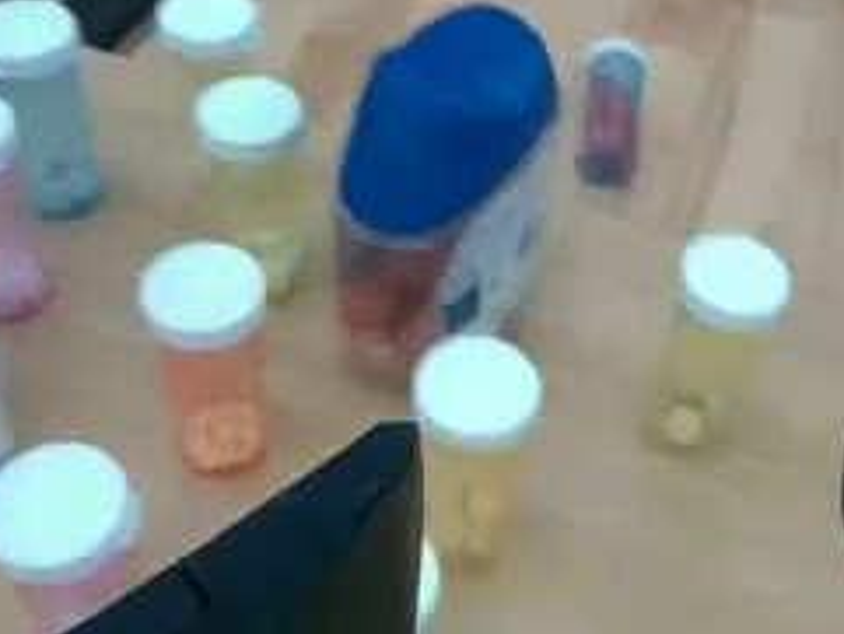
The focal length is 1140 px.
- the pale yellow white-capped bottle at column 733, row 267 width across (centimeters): 2.3
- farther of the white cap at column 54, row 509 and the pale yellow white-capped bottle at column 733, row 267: pale yellow white-capped bottle
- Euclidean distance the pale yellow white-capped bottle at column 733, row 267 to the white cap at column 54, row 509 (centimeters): 15.6
